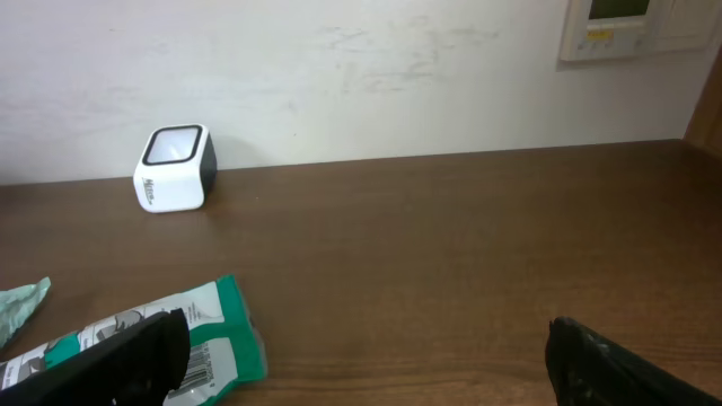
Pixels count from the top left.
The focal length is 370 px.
nearer item, point x=333, y=117 vs point x=396, y=310: point x=396, y=310
point x=623, y=111 distance from point x=588, y=60: 11.8 cm
point x=599, y=274 distance to camera: 35.0 cm
range to point x=623, y=111: 59.2 cm
depth reading for point x=586, y=352: 7.8 cm
3D distance between point x=599, y=274 and point x=187, y=246: 44.7 cm
distance from camera to point x=187, y=246: 43.9 cm
